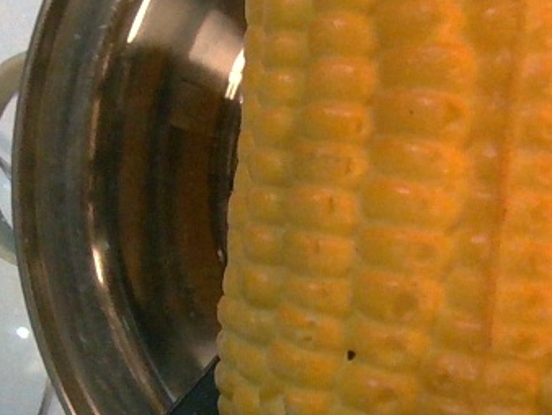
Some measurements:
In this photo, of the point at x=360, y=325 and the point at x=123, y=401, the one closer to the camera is the point at x=360, y=325.
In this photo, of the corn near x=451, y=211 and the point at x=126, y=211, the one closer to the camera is the corn near x=451, y=211.
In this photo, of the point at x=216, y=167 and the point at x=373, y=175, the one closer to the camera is the point at x=373, y=175.
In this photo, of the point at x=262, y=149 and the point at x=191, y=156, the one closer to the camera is the point at x=262, y=149.
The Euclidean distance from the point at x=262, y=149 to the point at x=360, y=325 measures 0.021m.
